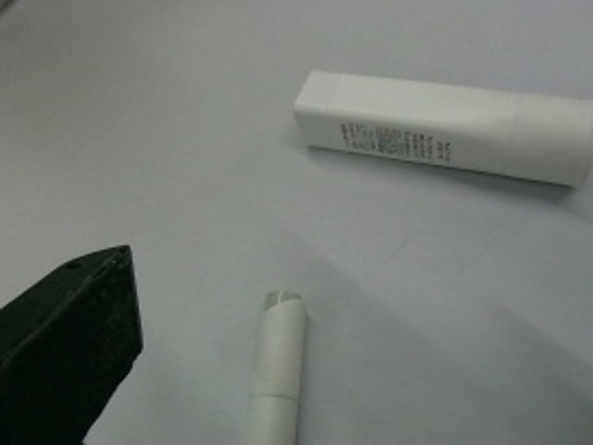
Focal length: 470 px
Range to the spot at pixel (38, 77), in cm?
22.8 centimeters
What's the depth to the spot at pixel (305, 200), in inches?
6.1 inches
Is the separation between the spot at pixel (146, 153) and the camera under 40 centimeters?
Yes
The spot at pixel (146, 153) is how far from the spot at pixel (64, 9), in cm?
13.0 centimeters
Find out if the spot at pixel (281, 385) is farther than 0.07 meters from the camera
Yes
